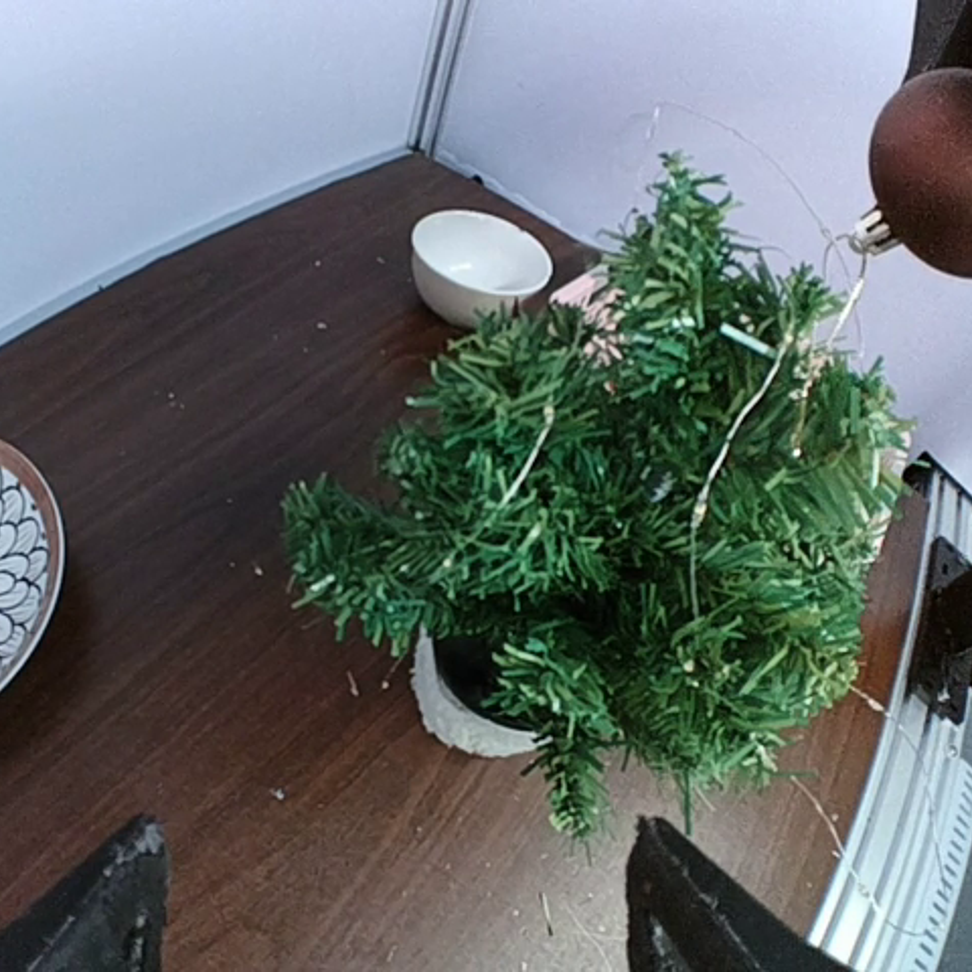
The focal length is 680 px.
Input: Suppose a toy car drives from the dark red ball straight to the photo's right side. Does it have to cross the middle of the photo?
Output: No.
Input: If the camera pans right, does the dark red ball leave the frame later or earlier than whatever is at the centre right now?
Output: Later.
